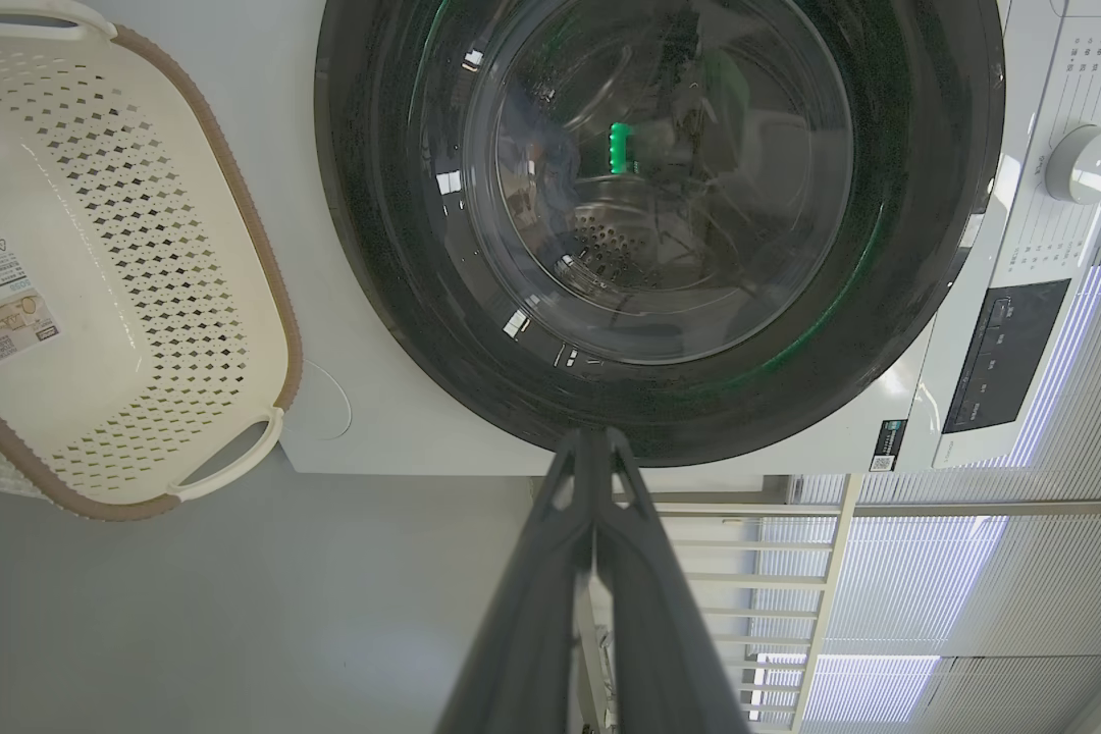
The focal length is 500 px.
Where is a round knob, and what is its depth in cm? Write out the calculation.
Position in the image: (1094, 151)
Opposite edges: (1080, 203), (1096, 126)
Size in pixels = √((1096 - 1080)² + (203 - 126)²) = 79 px
Physical size ≈ 5.0 cm
Depth = focal length × physical size / size in pixels = 500 × 5.0 / 79 = 31.6 cm
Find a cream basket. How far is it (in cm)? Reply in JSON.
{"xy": [129, 339], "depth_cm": 40.9}
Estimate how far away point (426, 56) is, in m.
0.318
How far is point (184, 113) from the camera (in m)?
0.339
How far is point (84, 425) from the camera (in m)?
0.365
